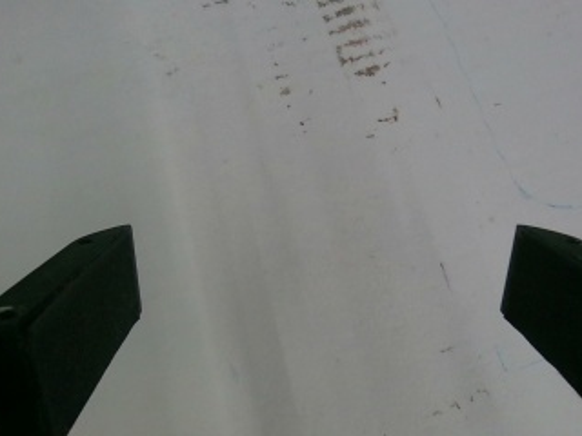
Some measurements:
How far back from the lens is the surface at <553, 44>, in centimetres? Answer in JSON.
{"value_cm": 26.7}
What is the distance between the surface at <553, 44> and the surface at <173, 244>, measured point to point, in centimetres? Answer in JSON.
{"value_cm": 27.9}
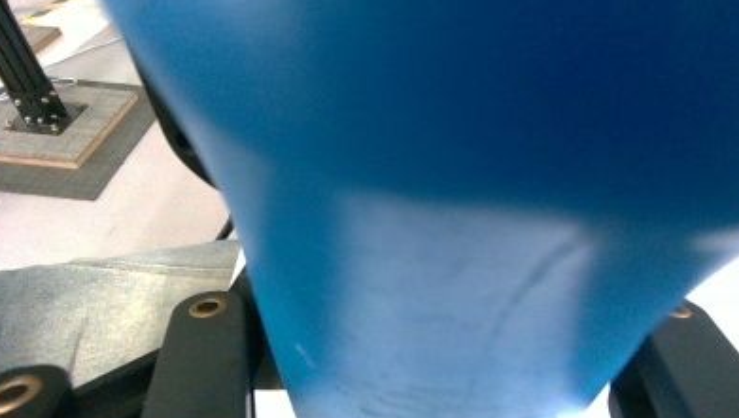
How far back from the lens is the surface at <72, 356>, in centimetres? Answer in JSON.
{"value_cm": 32.2}
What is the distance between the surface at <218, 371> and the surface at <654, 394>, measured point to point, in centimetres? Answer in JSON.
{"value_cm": 6.6}
